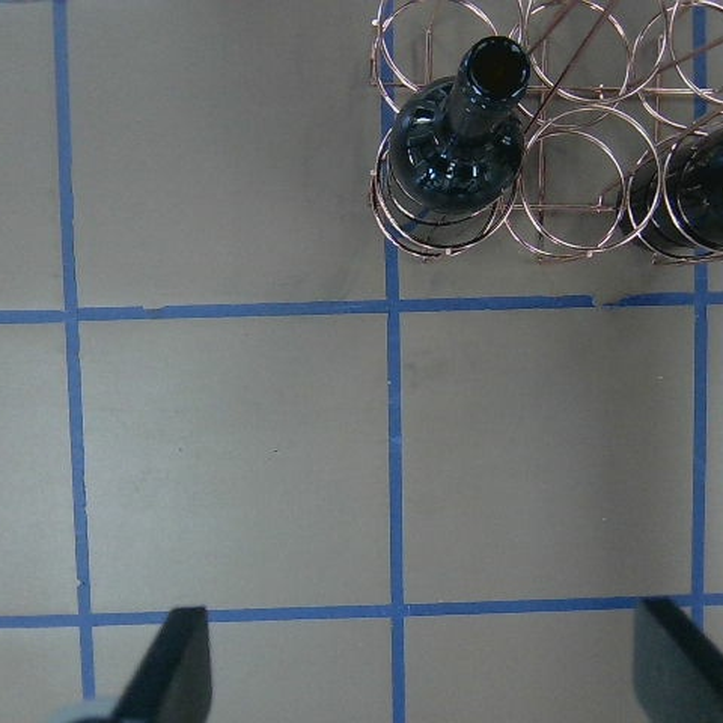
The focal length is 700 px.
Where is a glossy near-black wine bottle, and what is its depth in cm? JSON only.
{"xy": [457, 131], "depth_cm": 32.7}
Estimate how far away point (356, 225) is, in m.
0.527
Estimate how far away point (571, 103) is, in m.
0.524
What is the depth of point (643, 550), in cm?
54.7
